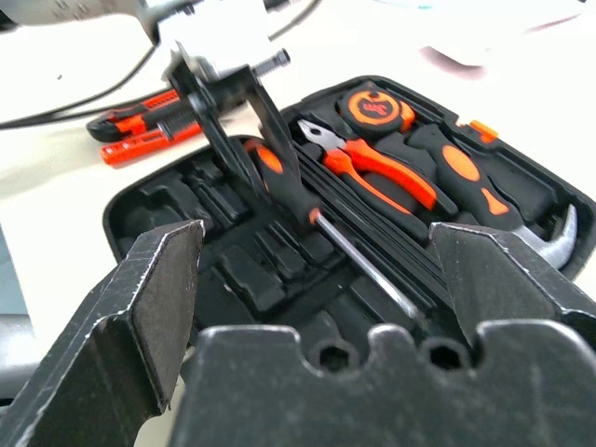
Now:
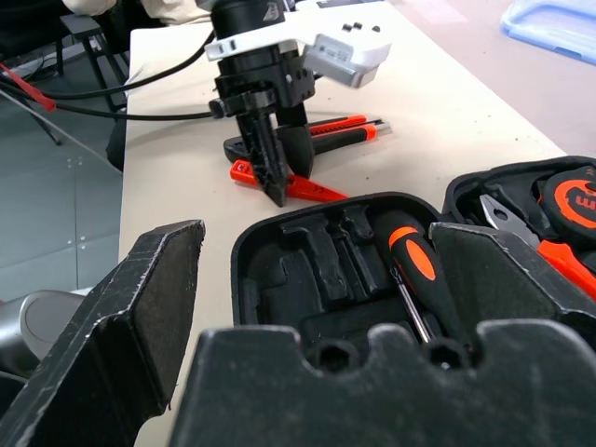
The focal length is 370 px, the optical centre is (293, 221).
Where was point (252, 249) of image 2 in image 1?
[122, 216]
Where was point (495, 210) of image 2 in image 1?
[312, 130]
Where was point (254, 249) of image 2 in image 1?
[124, 216]
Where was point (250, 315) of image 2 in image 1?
hidden
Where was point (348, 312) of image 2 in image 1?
[220, 239]
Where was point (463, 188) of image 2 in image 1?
[285, 120]
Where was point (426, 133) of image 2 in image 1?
hidden
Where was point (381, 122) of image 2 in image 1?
hidden
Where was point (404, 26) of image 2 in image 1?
out of view
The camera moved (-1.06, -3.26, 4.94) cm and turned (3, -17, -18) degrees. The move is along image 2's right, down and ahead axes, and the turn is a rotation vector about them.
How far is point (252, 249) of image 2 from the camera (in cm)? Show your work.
Match in image 1: (122, 216)
Lens distortion: small
Corrected for the turn = (122, 216) rotated by (-3, 17, 18) degrees = (247, 203)
Parallax in y = 203 - 249 = -46 px
Pixels from centre = 203 - 221 = -18 px
Depth = (focal length * move down - pixels from centre * move ahead) / parallax = (370 * (-3.26) - (-18) * 4.94) / (-46) = (-1206.2 - (-88.92)) / (-46) = -1117.28 / (-46) = 24.3 cm
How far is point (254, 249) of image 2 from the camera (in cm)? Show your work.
Match in image 1: (124, 216)
Lens distortion: small
Corrected for the turn = (124, 216) rotated by (-3, 17, 18) degrees = (248, 203)
Parallax in y = 203 - 249 = -46 px
Pixels from centre = 203 - 221 = -18 px
Depth = (focal length * move down - pixels from centre * move ahead) / parallax = (370 * (-3.26) - (-18) * 4.94) / (-46) = (-1206.2 - (-88.92)) / (-46) = -1117.28 / (-46) = 24.3 cm
